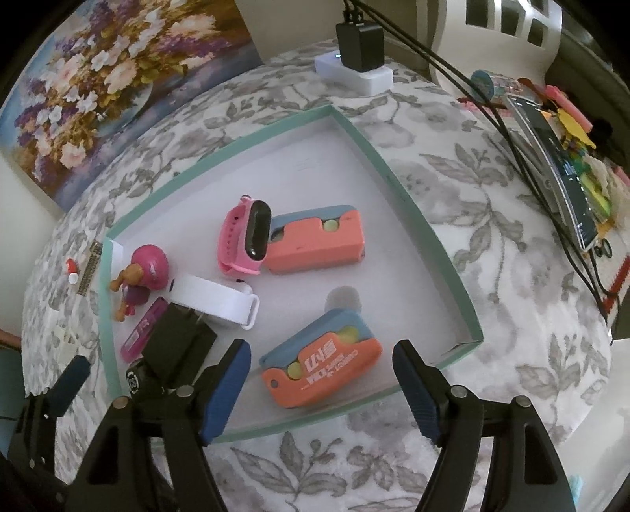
**Question:** What is the distance between the camera and the orange-blue case seen at [323, 364]?
**Answer:** 13.0 cm.

**Question:** Along the optical axis, what's the offset from point [408, 353] to the tray seen at [414, 212]?
**Answer:** 5.5 cm.

**Question:** Does point [349, 448] appear closer to the camera than point [423, 102] in this picture?
**Answer:** Yes.

**Question:** In this image, which is closer: point [198, 228] or point [255, 444]?
**Answer:** Point [255, 444].

**Question:** how far the orange-blue case seen at [323, 364] from point [423, 102]
**Answer:** 29.8 cm.

**Question:** how far the tray seen at [414, 212] from point [408, 353]
**Answer:** 9.6 cm.

**Question:** What depth does the camera see point [145, 379] at?
**Answer:** 14.2 cm.

**Question:** Report the depth value at point [378, 263].
**Answer:** 16.4 cm.

